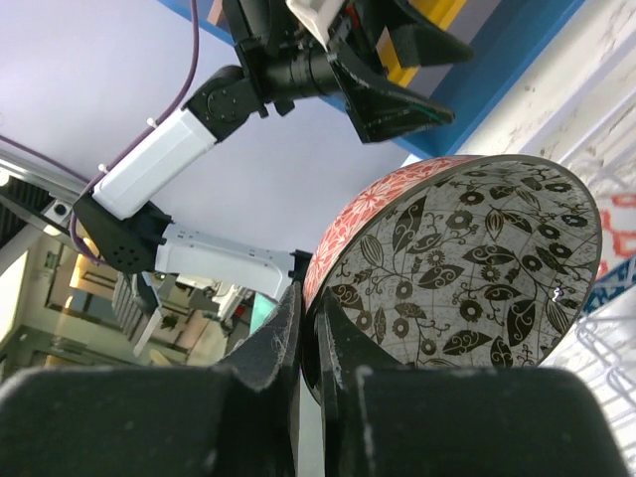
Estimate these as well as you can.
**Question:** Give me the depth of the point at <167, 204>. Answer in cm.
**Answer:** 89.7 cm

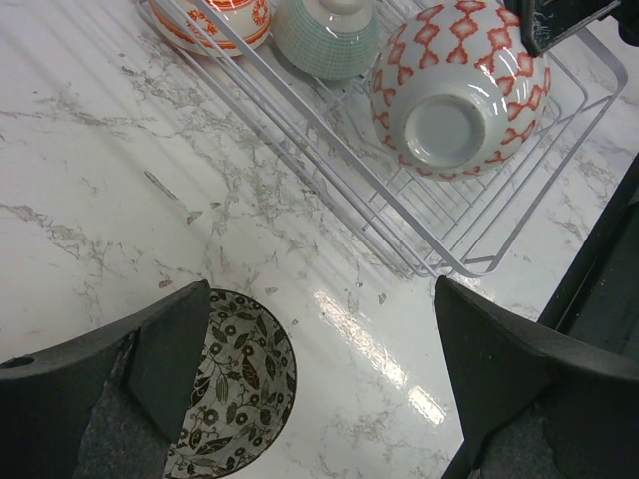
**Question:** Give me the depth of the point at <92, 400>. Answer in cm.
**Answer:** 7.5 cm

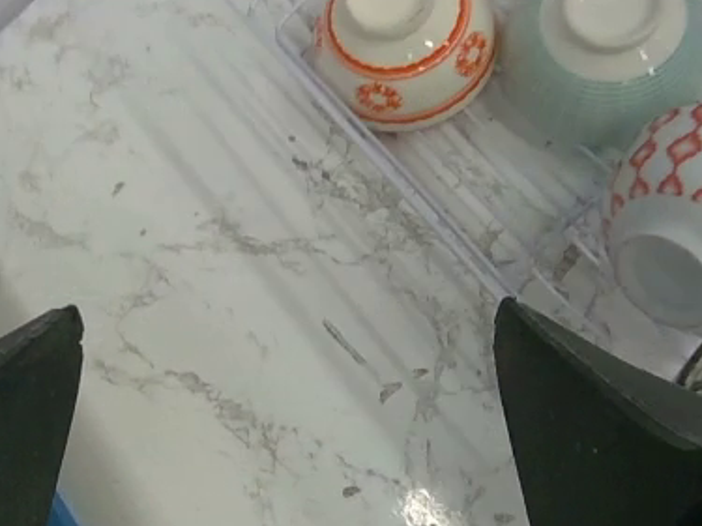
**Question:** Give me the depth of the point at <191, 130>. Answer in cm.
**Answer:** 48.9 cm

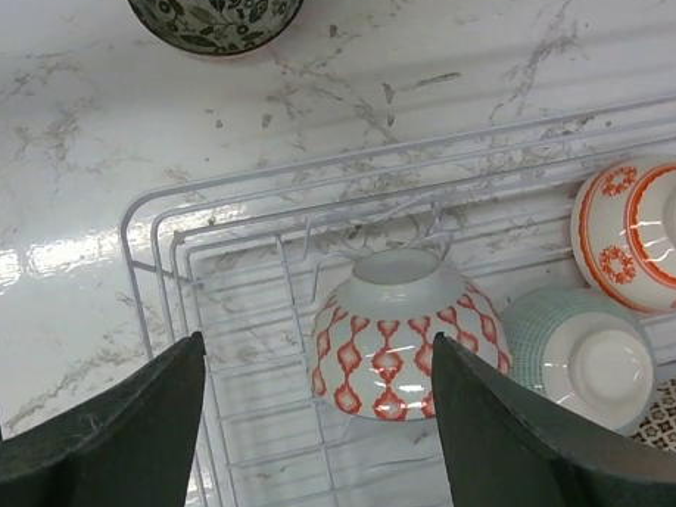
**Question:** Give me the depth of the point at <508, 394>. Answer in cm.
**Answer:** 10.5 cm

